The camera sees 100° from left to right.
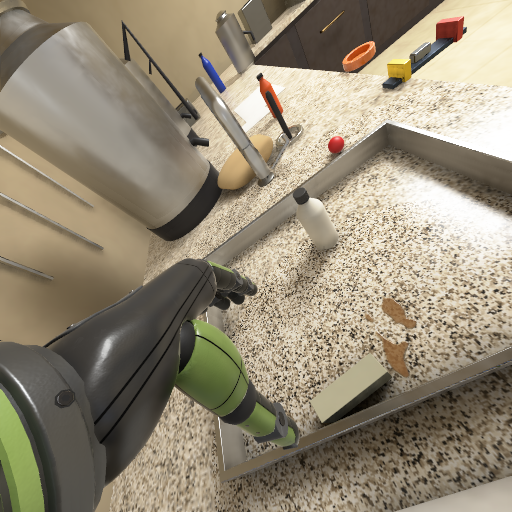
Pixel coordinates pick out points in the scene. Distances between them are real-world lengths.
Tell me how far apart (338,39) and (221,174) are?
109.11 inches

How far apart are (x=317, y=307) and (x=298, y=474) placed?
0.255 m

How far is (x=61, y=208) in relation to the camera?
1313 millimetres

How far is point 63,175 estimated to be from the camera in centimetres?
148.2

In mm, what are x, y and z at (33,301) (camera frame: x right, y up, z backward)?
(-967, -198, -923)

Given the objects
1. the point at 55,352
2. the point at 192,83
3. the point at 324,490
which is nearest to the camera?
the point at 55,352

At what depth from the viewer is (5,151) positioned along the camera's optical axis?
3.906ft

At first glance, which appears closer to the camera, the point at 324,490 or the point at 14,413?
the point at 14,413

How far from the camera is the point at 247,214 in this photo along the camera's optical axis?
0.740 meters

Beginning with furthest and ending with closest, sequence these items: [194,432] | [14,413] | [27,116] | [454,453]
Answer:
[27,116] → [194,432] → [454,453] → [14,413]

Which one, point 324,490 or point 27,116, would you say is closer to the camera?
point 324,490

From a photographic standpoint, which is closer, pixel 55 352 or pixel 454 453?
pixel 55 352

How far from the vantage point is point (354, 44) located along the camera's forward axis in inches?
95.19

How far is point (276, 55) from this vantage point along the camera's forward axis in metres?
2.302

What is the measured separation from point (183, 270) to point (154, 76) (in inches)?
144.82

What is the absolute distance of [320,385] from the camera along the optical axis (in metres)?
0.357

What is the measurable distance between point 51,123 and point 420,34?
11.635 feet

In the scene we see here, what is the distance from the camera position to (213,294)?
0.126 m

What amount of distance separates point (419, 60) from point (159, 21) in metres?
3.180

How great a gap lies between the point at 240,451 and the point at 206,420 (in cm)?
10.9

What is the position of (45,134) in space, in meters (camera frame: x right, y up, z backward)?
(-0.591, 0.341, -0.597)

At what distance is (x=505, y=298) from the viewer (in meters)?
0.289

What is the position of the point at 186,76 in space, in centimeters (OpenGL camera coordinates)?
(-91.1, 235.4, -278.5)
